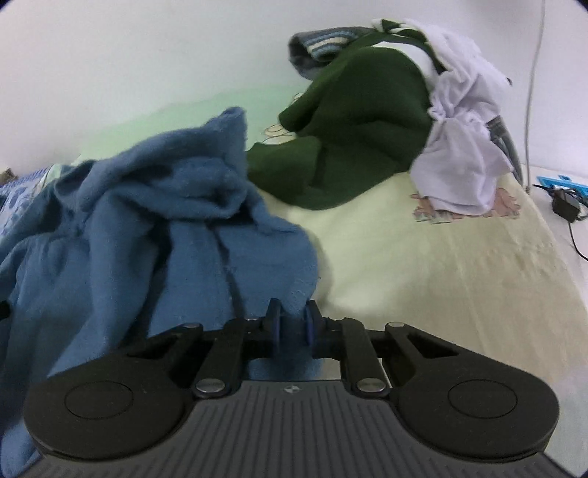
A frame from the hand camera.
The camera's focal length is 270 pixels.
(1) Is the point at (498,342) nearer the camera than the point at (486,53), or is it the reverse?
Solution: point at (498,342)
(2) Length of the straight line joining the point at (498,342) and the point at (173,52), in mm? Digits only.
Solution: 631
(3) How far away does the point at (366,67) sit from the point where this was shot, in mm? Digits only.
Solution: 236
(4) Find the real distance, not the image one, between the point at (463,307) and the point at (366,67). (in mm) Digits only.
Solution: 241
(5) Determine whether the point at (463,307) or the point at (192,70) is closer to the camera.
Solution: point at (463,307)
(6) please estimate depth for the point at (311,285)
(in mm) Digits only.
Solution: 161
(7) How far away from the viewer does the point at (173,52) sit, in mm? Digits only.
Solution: 408
